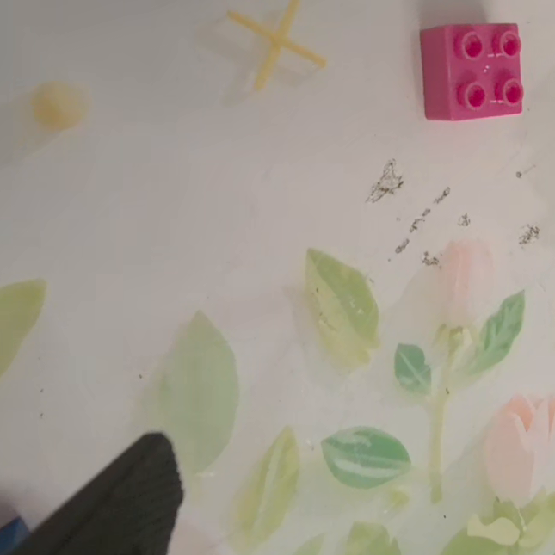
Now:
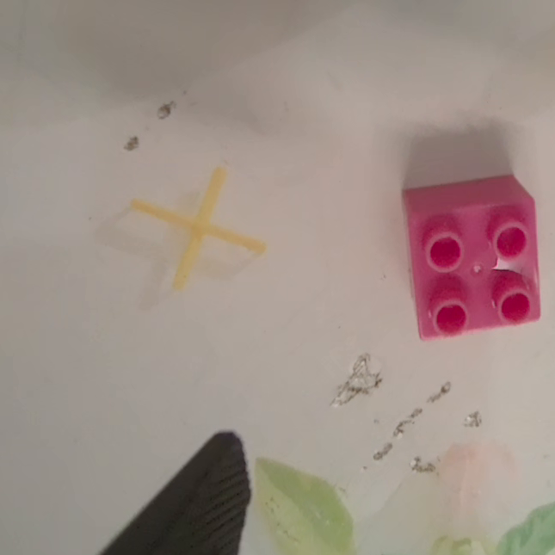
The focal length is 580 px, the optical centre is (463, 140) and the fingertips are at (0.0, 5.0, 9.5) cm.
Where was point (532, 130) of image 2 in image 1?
out of view
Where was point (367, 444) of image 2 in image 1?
[391, 238]
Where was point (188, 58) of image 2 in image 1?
out of view
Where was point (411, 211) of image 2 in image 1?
[430, 38]
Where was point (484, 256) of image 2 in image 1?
[495, 54]
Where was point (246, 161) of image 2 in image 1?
out of view
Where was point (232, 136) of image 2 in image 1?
out of view
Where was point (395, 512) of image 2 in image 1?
[409, 302]
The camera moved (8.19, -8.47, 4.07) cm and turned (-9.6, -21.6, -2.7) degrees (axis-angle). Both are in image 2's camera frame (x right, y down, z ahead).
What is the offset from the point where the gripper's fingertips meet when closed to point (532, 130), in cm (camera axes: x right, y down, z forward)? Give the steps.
In image 1: out of view, so can't triangulate
Estimated depth ≈ 16.0 cm
Right of the camera = (x - centre x) · depth / focal length = (532 - 463) · 16.0 / 580 = 1.9 cm
Down from the camera = (y - centre y) · depth / focal length = (130 - 140) · 16.0 / 580 = -0.3 cm
From the fingertips = (right, down, depth) - fingertips = (1.9, -0.3, 16.0) - (0.0, 5.0, 9.5) = (1.9, -5.3, 6.5) cm
Would the fingertips close on that exact spot? no
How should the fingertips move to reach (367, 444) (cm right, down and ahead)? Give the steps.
In image 1: (391, 238)
Lens distortion: small
Corrected for the turn = (391, 238) rotated by (9.6, 21.6, 2.7) degrees = (611, 142)
Disparity in y = 142 - 444 = -302 px
Pixels from centre = 142 - 140 = 2 px
Depth = (focal length · move down - pixels from centre · move ahead) / disparity = (580 · (-8.47) - 2 · 4.07) / (-302) = (-4912.6 - 8.14) / (-302) = -4920.74 / (-302) = 16.3 cm
Right of the camera ≈ -2.7 cm
Down from the camera ≈ 8.0 cm
From the fingertips = (right, down, depth) - fingertips = (-2.7, 8.0, 16.3) - (0.0, 5.0, 9.5) = (-2.7, 3.0, 6.8) cm
Would the fingertips close on that exact spot? no
